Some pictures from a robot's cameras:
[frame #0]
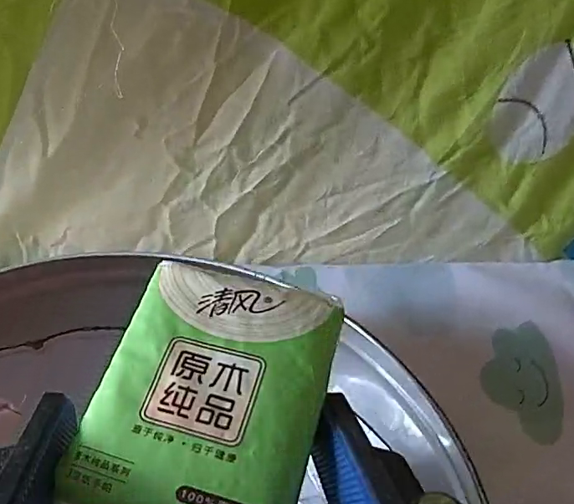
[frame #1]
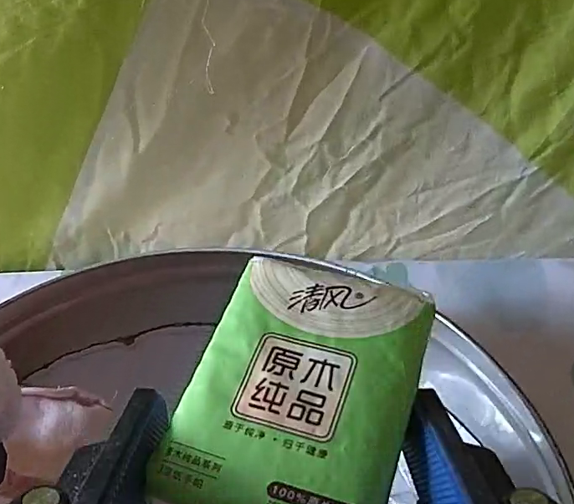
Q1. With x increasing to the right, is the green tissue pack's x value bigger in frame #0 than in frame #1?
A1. no

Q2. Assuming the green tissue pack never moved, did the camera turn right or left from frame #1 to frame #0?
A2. right

